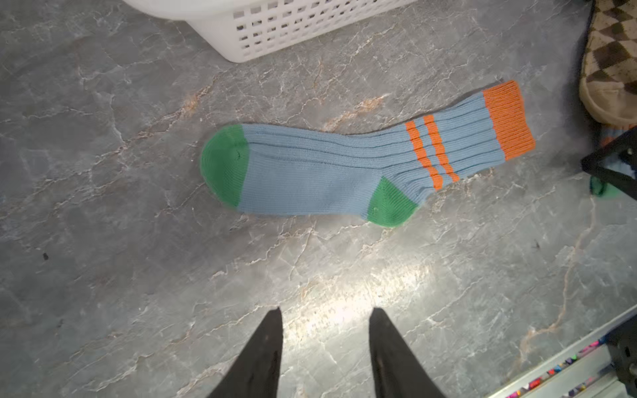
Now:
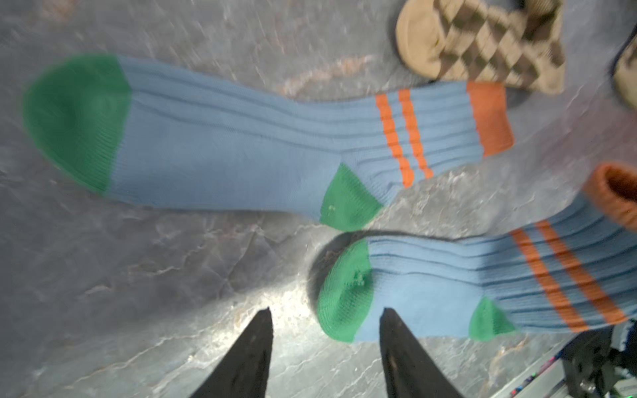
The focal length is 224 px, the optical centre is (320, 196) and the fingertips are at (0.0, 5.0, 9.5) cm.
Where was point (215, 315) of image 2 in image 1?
[288, 291]
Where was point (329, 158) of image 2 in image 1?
[373, 173]
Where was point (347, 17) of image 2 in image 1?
[365, 68]
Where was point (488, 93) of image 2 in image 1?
[507, 104]
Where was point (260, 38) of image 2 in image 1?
[305, 98]
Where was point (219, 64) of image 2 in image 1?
[279, 121]
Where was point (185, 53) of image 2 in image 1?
[258, 118]
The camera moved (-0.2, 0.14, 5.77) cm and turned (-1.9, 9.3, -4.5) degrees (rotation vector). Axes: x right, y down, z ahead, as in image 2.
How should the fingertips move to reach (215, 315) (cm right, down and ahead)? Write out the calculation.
In image 1: (288, 291)
Lens distortion: small
Corrected for the turn = (288, 291) rotated by (1.9, -9.3, 4.5) degrees = (243, 282)
Disparity in y = 282 - 315 = -33 px
Pixels from centre = 282 - 196 = 86 px
Depth = (focal length * move down - pixels from centre * move ahead) / disparity = (224 * 0.14 - 86 * 5.77) / (-33) = (31.36 - 496.22) / (-33) = -464.86 / (-33) = 14.1 cm
Right of the camera ~ -6.7 cm
Down from the camera ~ 7.0 cm
Offset = (right, down, depth) - fingertips = (-6.7, 7.0, 14.1) - (0.0, 5.0, 9.5) = (-6.7, 2.0, 4.6) cm
Between the fingers? no
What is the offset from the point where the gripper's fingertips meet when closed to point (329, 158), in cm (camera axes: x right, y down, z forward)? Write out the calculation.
In image 1: (373, 173)
Lens distortion: small
Corrected for the turn = (373, 173) rotated by (1.9, -9.3, 4.5) degrees = (338, 169)
Disparity in y = 169 - 158 = 11 px
Pixels from centre = 169 - 196 = -27 px
Depth = (focal length * move down - pixels from centre * move ahead) / disparity = (224 * 0.14 - (-27) * 5.77) / 11 = (31.36 - (-155.79)) / 11 = 187.15 / 11 = 17.0 cm
Right of the camera ~ 0.7 cm
Down from the camera ~ -2.7 cm
Offset = (right, down, depth) - fingertips = (0.7, -2.7, 17.0) - (0.0, 5.0, 9.5) = (0.7, -7.7, 7.5) cm
Between the fingers? no
